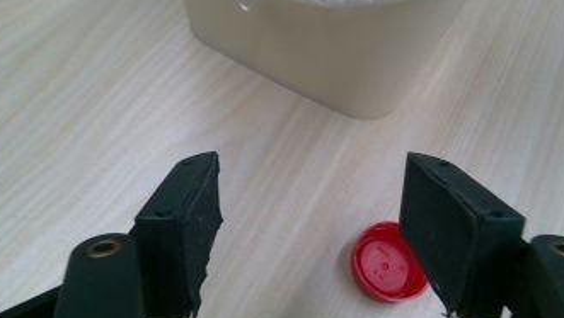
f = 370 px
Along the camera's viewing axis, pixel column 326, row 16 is 6 inches out.
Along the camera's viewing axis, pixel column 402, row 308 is 6 inches out.
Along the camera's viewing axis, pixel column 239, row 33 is 8 inches out.
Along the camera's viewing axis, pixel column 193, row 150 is 7 inches out.
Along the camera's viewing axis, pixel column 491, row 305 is 3 inches out.
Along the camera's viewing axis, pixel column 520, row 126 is 8 inches out.
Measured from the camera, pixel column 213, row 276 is 6 inches away.
